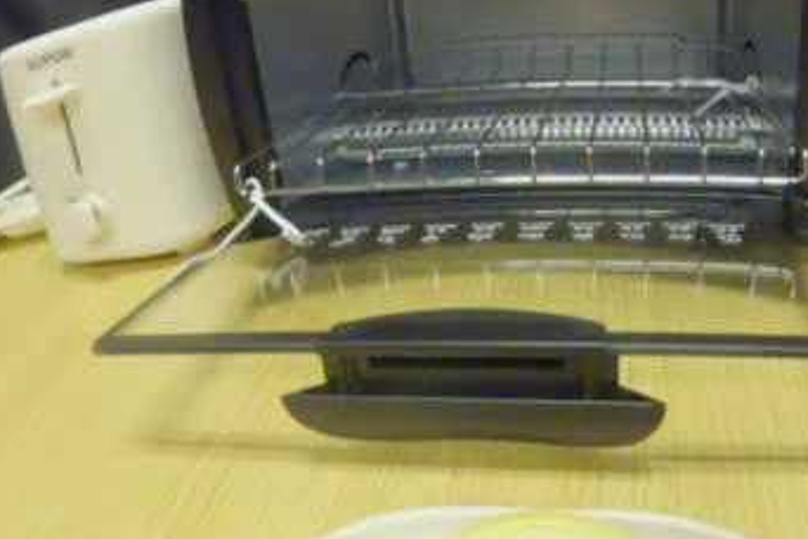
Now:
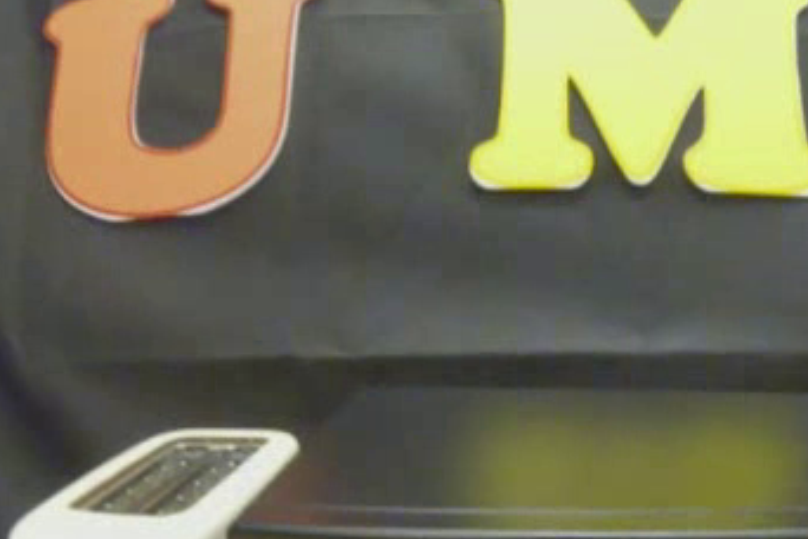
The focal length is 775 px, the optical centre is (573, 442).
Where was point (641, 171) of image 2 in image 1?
out of view
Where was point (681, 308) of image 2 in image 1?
out of view
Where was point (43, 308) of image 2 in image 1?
out of view
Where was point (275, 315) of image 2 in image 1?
out of view
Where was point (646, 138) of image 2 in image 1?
out of view
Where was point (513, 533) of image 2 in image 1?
out of view
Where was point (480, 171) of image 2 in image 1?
out of view
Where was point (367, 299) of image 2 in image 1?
out of view
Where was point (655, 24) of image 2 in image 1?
out of view
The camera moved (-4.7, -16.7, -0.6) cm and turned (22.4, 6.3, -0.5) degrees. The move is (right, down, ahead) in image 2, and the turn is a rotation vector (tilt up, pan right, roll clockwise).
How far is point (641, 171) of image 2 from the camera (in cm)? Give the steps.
In image 1: out of view, so can't triangulate
Estimated depth ~ 68.0 cm
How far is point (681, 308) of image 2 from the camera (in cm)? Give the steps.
In image 1: out of view, so can't triangulate
Estimated depth ~ 69.3 cm
